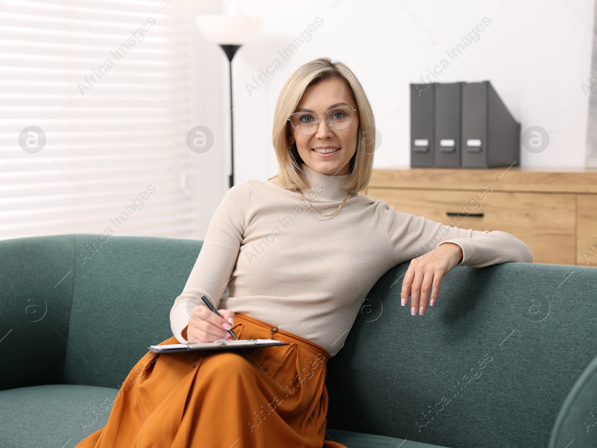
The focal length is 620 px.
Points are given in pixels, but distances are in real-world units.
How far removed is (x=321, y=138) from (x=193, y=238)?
2.66 metres

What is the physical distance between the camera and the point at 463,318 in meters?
1.62

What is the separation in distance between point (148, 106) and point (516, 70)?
215 cm

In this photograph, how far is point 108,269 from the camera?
2.11 meters

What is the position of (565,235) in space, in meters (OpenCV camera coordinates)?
(1.14, 0.05, 2.67)

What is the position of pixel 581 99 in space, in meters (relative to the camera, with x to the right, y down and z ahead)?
(1.41, -0.62, 3.14)

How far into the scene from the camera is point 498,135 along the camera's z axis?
3.04m

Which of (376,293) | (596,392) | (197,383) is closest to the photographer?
(596,392)

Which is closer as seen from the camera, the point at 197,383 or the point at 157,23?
the point at 197,383

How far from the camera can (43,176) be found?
334 centimetres

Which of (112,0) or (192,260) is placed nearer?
(192,260)

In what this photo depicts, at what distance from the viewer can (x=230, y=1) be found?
14.0 feet

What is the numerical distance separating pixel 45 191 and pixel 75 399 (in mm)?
1789

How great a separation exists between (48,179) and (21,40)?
29.2 inches

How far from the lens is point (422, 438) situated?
65.3 inches

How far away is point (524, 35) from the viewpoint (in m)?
3.27

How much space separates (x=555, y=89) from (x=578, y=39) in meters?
0.26

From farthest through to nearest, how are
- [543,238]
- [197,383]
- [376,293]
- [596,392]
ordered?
[543,238] → [376,293] → [197,383] → [596,392]

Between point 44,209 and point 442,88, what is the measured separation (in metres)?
2.19

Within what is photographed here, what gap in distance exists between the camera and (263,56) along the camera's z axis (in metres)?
4.19

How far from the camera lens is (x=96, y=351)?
6.78 feet

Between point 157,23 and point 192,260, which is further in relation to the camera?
point 157,23

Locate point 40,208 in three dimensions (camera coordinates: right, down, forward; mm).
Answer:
(-1409, -85, 3359)
